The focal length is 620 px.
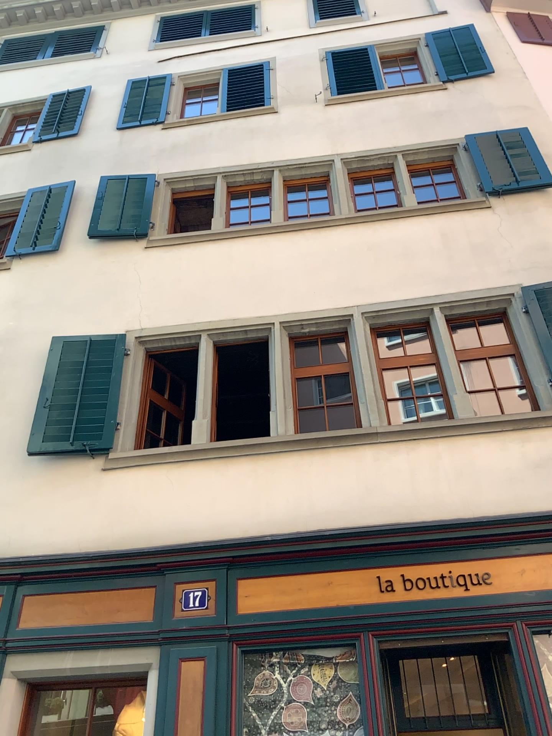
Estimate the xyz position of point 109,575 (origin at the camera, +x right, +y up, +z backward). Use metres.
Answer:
(-1.31, -1.63, -4.79)

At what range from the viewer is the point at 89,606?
187 inches

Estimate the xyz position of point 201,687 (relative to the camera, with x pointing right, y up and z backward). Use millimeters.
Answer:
(-528, -2235, -4285)

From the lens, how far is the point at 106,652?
4520 mm

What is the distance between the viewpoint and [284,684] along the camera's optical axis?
14.4 feet

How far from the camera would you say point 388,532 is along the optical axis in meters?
4.65

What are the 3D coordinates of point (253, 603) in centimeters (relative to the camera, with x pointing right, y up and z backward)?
(-18, -175, -454)

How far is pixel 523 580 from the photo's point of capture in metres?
4.35

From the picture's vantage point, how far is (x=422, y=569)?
14.7 ft

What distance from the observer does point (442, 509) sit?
4719mm

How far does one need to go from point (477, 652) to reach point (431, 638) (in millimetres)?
313

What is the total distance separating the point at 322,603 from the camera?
4461 mm

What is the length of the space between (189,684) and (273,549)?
1086mm

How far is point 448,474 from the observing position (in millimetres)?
4922
